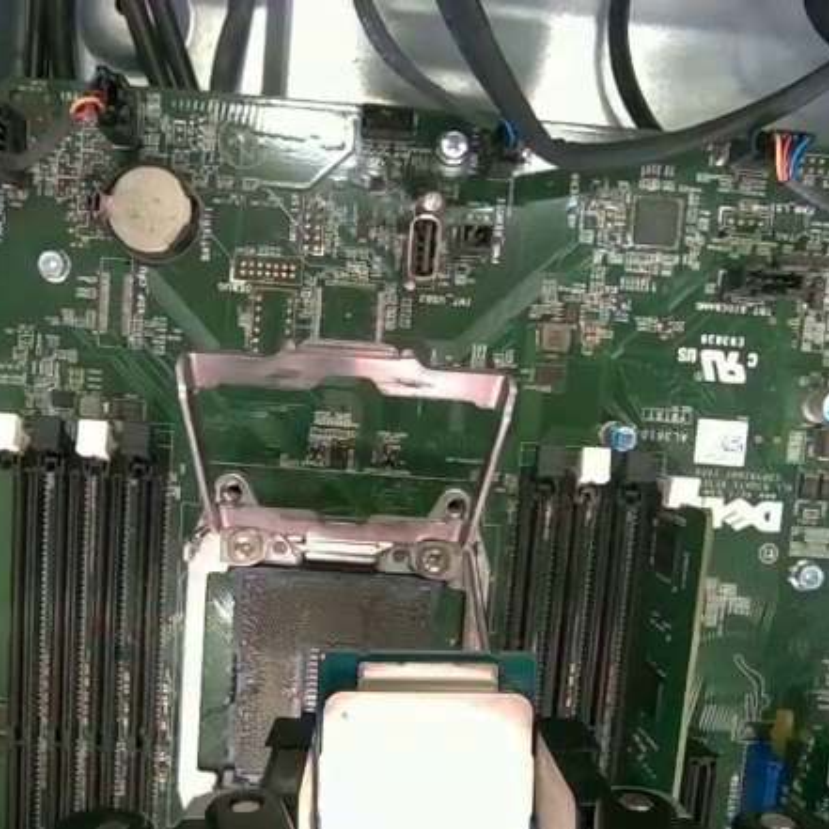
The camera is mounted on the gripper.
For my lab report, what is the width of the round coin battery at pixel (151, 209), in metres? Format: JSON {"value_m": 0.022}
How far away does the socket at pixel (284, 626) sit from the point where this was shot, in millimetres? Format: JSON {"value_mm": 188}
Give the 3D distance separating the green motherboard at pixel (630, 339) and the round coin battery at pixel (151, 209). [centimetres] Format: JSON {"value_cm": 12.3}
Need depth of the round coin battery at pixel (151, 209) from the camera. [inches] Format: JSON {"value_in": 7.0}
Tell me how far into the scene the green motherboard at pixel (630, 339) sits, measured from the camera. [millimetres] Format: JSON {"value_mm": 189}
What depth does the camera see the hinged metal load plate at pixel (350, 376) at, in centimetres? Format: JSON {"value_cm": 18.8}
